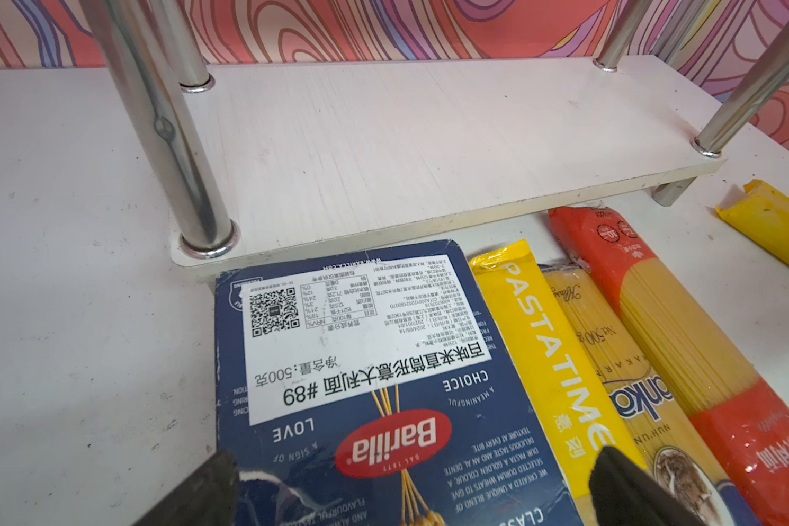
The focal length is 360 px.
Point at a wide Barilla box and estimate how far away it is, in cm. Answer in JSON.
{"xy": [404, 490], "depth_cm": 14.5}
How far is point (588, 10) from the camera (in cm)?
61.9
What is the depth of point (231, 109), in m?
0.280
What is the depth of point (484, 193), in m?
0.271
